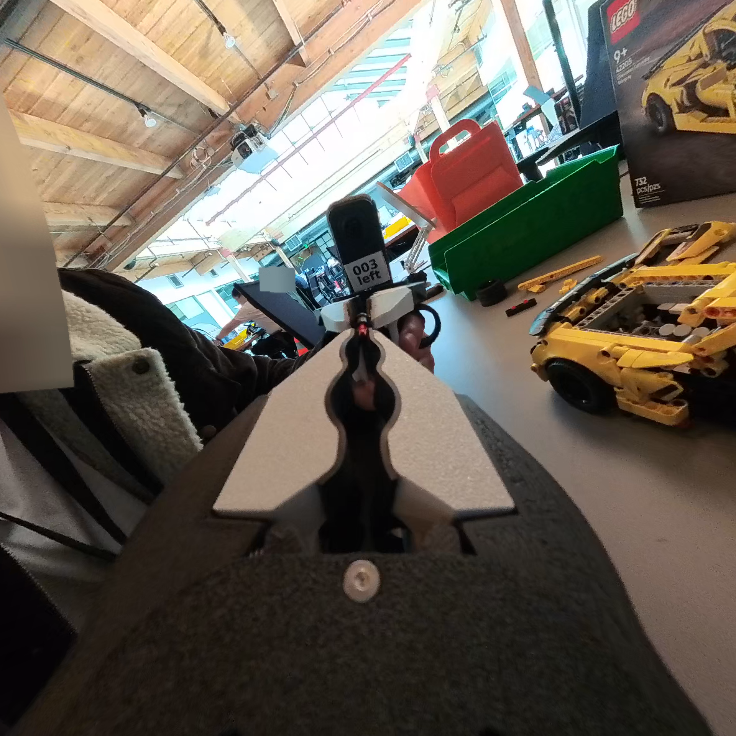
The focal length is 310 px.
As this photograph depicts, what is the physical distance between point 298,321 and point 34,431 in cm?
105.7

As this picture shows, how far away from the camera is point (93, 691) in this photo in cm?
3.9

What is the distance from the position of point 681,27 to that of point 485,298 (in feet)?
1.101

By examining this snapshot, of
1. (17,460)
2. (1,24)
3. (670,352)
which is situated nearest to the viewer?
(670,352)

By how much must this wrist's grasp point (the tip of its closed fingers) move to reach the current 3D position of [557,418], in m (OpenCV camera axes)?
(0.148, 0.054, 0.087)

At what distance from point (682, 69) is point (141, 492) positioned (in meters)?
0.724

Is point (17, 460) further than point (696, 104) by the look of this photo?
No

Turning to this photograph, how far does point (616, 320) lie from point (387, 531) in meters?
0.244

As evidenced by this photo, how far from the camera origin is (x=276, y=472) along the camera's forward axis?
0.072 m

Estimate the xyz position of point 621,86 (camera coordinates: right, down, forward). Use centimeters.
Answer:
(33.9, -37.7, 41.3)

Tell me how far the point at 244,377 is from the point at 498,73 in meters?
6.472

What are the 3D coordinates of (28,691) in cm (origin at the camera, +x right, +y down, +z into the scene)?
(-19.2, 18.3, 17.5)

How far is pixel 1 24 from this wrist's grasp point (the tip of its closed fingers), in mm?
3330

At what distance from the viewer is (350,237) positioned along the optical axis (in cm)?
28.1

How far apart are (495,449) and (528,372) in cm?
26.0

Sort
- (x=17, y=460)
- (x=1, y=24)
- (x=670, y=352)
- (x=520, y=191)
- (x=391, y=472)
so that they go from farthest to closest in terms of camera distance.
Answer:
(x=1, y=24) > (x=520, y=191) > (x=17, y=460) > (x=670, y=352) > (x=391, y=472)

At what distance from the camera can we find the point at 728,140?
0.343m

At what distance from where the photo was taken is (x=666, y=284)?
22.1 cm

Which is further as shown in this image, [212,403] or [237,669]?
[212,403]

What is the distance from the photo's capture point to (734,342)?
14.4 centimetres

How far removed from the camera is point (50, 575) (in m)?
0.216

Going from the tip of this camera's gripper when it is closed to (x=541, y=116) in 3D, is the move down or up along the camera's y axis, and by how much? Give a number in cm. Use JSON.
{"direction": "up", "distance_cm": 263.5}

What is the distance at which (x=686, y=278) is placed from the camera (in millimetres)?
212

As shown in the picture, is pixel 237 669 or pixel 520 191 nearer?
pixel 237 669

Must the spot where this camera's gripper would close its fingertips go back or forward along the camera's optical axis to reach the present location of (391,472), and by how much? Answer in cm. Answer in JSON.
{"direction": "back", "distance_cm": 8.1}

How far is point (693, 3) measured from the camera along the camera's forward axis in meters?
0.316

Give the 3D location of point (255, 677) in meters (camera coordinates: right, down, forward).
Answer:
(-0.015, 0.040, 0.040)
